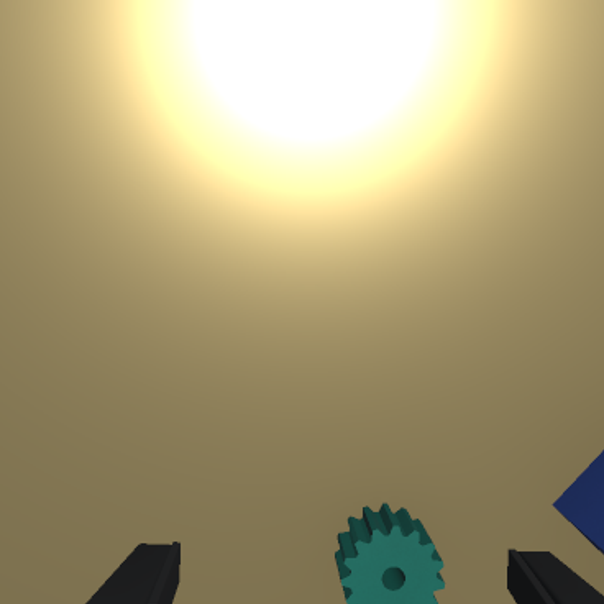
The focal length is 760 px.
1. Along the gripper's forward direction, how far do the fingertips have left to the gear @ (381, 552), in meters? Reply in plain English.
Projected onto the approach axis, the distance from the fingertips to the gear @ (381, 552) comes to 0.089 metres.
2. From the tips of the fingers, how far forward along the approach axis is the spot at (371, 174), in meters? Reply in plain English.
Projected onto the approach axis, the distance from the fingertips to the spot at (371, 174) comes to 0.110 metres.
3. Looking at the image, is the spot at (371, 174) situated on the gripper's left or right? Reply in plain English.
In the photo, the spot at (371, 174) is found to the right of the gripper.
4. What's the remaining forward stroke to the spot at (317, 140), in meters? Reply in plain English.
The axial distance from the jaws to the spot at (317, 140) is 0.110 metres.
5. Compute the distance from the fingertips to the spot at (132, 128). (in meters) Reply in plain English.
The spot at (132, 128) is located 0.159 metres from the end effector's fingertips.
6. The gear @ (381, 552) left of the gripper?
nope
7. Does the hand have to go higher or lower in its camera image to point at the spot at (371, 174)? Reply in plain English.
To point straight at the spot at (371, 174), the robot's hand shifts in its camera picture up.
